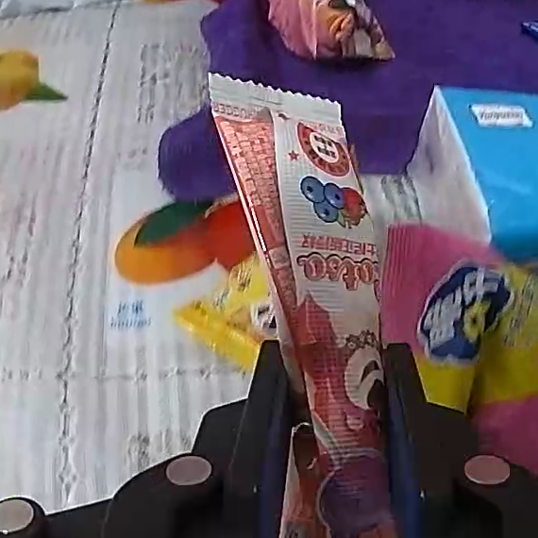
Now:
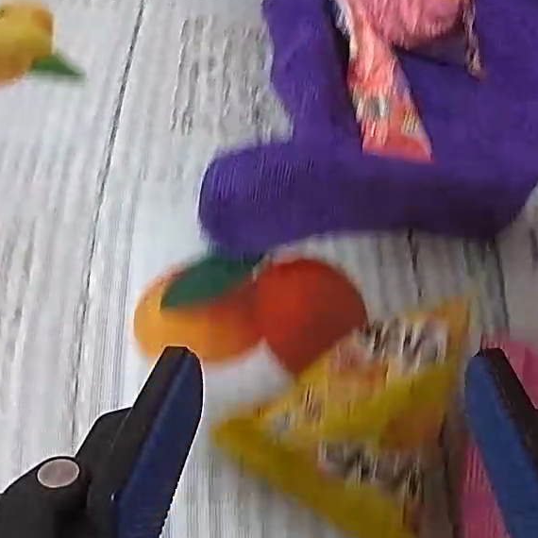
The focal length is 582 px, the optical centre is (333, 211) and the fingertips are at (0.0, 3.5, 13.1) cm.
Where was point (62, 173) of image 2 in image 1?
[55, 162]
